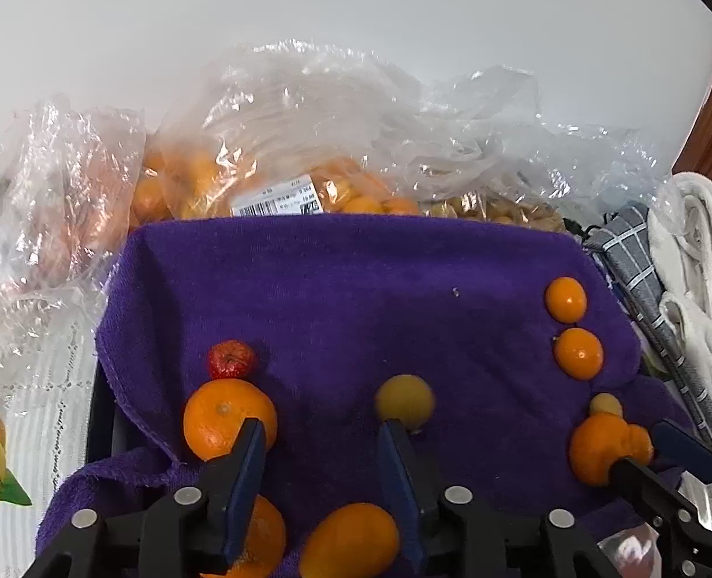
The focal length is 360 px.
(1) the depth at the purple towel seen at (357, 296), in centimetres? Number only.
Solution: 21.3
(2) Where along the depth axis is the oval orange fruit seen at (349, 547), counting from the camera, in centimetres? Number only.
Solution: 10.0
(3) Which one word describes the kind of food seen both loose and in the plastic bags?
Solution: Fruit
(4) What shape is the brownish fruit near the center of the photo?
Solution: Round, like a ball
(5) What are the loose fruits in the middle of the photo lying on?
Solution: They are lying on a soft cloth draped over a container.
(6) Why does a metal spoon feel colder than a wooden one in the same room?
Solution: Metal conducts heat away from your hand faster than wood does.
